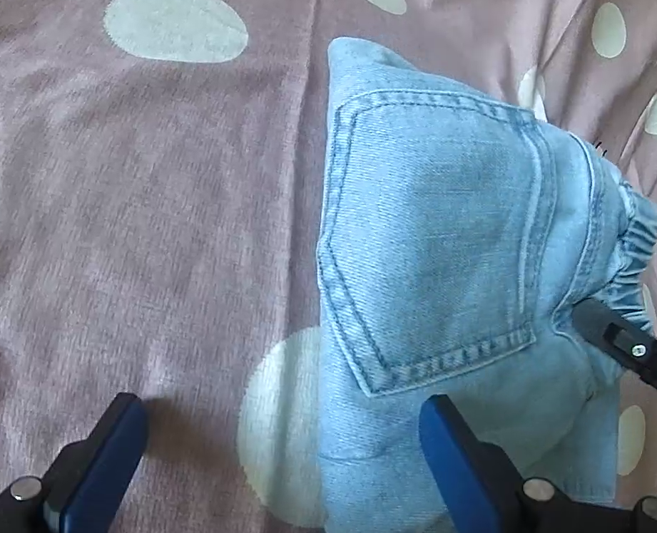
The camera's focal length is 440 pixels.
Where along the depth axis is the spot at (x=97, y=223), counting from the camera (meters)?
0.124m

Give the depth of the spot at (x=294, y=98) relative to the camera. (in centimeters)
19.1cm

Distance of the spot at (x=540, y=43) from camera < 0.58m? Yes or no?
yes

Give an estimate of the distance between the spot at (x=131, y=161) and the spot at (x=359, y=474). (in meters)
0.130m

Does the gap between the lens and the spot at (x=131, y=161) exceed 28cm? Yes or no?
no

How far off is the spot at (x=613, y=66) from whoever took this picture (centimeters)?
40.4cm

